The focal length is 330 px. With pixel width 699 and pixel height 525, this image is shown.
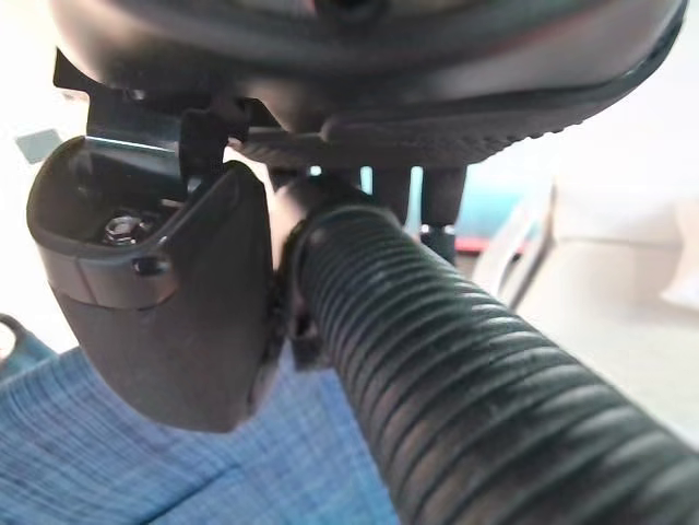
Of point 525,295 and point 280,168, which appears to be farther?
point 525,295

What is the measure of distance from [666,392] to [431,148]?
54.6 cm

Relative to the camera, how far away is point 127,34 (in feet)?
0.148

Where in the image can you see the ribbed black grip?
[460,382]

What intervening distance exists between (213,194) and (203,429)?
58 mm

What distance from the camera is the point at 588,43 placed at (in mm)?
48

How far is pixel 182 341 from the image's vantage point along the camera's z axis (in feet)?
0.217

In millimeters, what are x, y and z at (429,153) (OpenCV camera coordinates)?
(18, -27, 73)

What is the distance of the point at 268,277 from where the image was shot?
3.10 inches

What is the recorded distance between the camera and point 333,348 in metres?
0.062

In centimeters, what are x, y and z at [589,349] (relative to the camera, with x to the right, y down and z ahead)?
(36.5, 11.4, 50.1)

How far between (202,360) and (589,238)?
0.863m

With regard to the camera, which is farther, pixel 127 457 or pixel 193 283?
pixel 127 457

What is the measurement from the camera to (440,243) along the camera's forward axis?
0.124m

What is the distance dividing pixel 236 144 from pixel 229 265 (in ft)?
0.084

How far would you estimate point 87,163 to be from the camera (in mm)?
59

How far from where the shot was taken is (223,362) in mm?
74

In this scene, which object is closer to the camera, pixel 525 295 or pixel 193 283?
pixel 193 283
